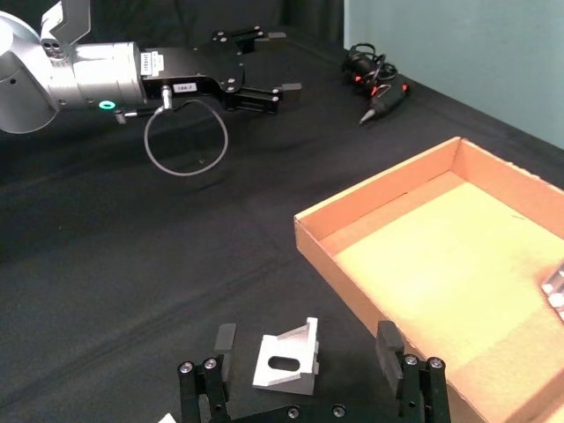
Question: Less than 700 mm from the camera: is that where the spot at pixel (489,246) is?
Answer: Yes.

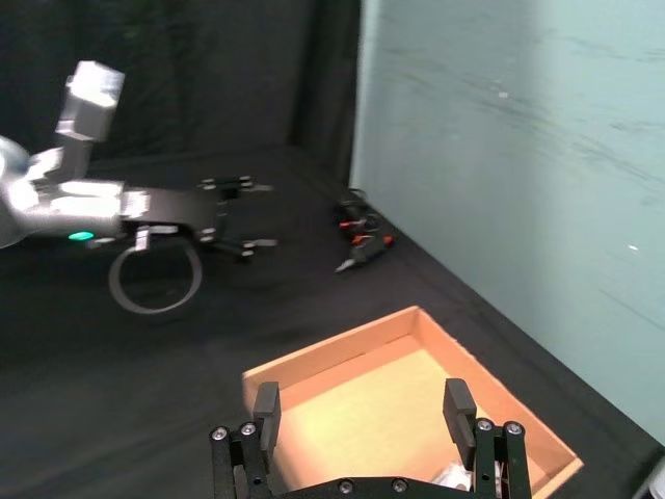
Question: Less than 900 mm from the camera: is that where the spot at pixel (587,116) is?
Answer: Yes.

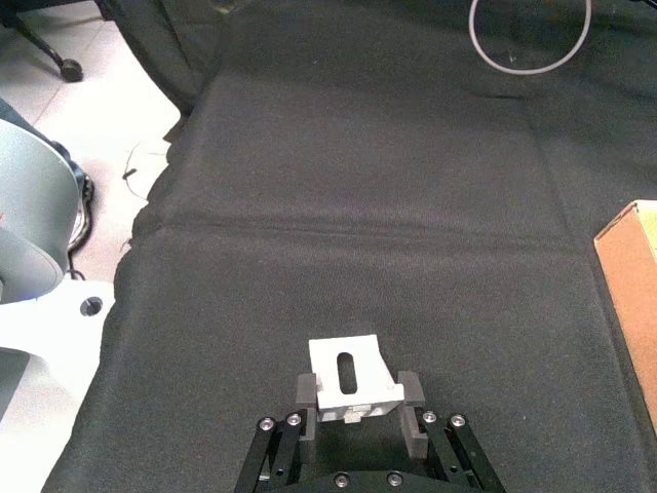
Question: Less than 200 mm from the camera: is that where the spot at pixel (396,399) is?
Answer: Yes.

